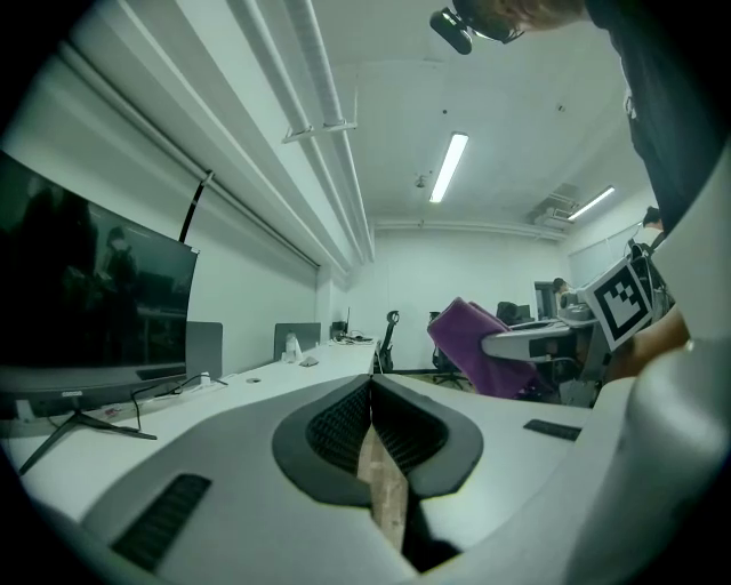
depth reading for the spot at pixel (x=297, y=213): 1.45 meters
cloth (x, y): (x=478, y=349)
